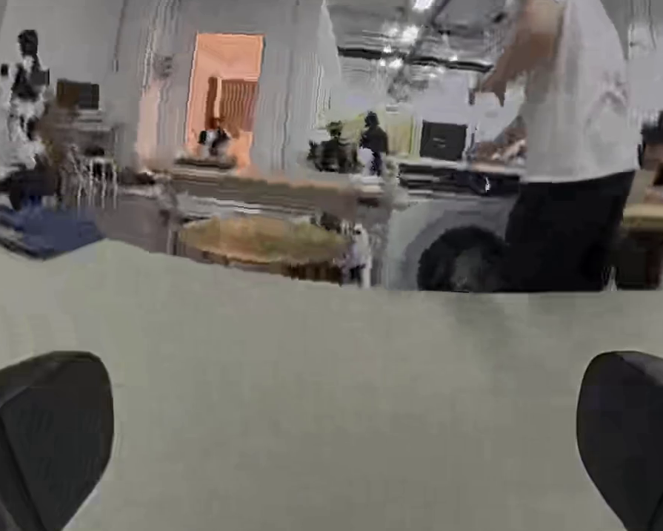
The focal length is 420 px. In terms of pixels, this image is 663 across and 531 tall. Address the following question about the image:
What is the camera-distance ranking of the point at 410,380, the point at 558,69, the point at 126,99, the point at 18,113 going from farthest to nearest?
the point at 126,99 > the point at 18,113 > the point at 558,69 > the point at 410,380

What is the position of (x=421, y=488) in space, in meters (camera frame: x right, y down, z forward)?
(0.084, 0.224, 0.384)

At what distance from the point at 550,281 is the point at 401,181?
0.579 meters

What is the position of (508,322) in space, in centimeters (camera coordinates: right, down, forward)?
(35.0, 12.8, 81.0)

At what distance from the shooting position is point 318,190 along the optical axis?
1.480 meters

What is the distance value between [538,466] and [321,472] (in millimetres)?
229

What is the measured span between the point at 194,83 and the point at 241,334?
6.324 meters

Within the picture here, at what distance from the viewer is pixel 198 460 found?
387 mm

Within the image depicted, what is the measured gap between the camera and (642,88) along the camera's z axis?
504.9 centimetres

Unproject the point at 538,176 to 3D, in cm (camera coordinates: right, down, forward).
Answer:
(55.8, -21.5, 102.7)

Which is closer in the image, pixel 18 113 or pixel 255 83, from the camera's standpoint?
pixel 18 113

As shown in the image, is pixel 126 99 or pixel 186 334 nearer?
pixel 186 334

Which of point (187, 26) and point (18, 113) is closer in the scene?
point (18, 113)

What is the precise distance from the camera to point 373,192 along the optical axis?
1.423 metres

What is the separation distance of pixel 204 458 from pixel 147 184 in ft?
18.090

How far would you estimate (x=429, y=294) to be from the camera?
972mm

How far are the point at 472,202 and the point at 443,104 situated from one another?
7411 mm

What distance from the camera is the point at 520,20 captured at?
90.9 cm

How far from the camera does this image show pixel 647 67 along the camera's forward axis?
191.09 inches

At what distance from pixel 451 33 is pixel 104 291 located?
904.0cm

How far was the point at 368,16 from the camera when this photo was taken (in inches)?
309.12

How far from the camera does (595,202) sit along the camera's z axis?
3.260 feet

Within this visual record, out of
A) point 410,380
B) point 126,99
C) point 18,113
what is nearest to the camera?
point 410,380
